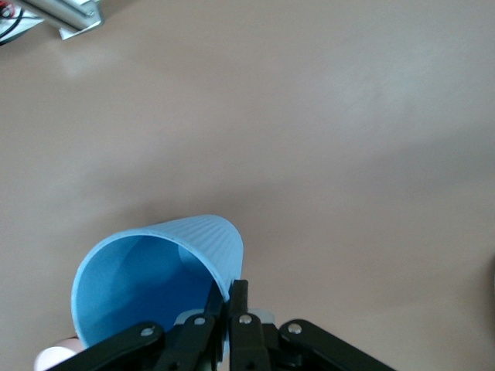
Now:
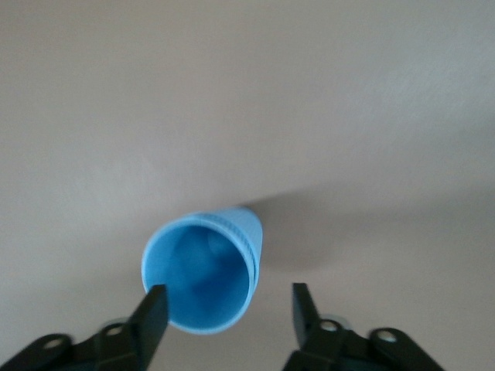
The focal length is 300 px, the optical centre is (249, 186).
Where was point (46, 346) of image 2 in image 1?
on the gripper
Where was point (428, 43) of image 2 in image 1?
[248, 129]
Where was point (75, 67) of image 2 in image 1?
[56, 141]
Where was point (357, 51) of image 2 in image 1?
[212, 133]
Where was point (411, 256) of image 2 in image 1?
[251, 243]
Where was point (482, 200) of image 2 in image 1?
[282, 211]
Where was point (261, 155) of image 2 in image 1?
[167, 191]
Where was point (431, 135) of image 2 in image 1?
[254, 178]
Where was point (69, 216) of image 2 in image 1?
[59, 229]
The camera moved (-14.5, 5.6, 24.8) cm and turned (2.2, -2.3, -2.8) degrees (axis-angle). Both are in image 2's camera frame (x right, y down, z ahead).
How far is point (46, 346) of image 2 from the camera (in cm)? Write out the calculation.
In image 1: it moves with the camera, so can't triangulate
Depth ~ 10.0 cm
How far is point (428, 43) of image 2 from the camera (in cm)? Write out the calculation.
In image 1: (248, 129)
Lens distortion: small
Without the rotation = (248, 129) rotated by (-2.2, 2.3, 2.8) degrees = (263, 141)
Shift in x = 263 - 428 = -165 px
Pixels from centre = 263 - 249 = 14 px
Depth = (focal length * move right - pixels from centre * move ahead) / shift = (300 * (-14.5) - 14 * 24.8) / (-165) = (-4350 - 347.2) / (-165) = -4697.2 / (-165) = 28.5 cm
